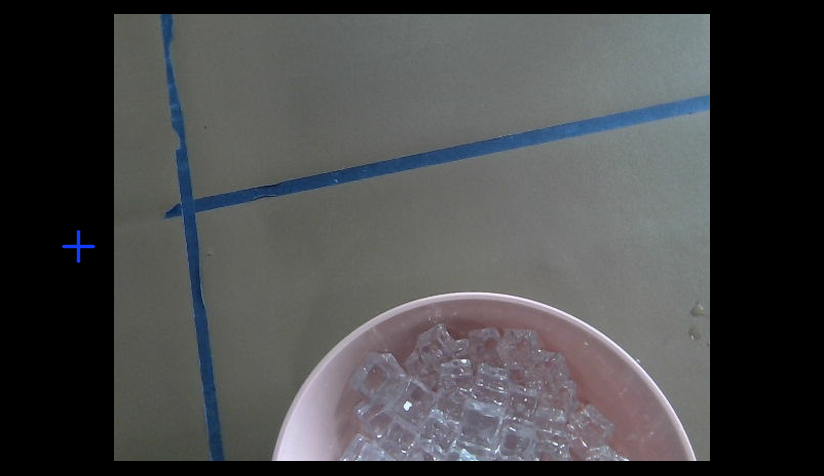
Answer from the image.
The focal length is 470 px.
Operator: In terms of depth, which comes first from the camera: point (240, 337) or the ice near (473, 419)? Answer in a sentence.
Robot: Looking at point (240, 337) and the ice near (473, 419), what sits nearer the lens is the ice near (473, 419).
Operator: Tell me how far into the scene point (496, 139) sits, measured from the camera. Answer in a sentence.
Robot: The camera depth at point (496, 139) is 0.337 m.
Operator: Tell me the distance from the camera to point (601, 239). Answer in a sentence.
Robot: The camera sees point (601, 239) at a depth of 0.325 m.
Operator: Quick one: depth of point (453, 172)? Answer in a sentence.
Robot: Looking through the camera, point (453, 172) is about 0.338 m away.
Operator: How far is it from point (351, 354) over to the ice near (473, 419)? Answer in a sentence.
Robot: The segment joining point (351, 354) and the ice near (473, 419) has a length of 0.085 m.
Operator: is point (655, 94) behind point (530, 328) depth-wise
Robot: yep
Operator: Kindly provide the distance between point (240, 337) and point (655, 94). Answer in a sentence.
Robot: Taking depth into account, point (240, 337) and point (655, 94) are 0.339 m apart.
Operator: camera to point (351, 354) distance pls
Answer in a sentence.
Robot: Point (351, 354) sits 0.253 m from the camera.
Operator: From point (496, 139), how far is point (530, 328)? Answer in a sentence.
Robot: distance from point (496, 139) to point (530, 328) is roughly 0.138 m
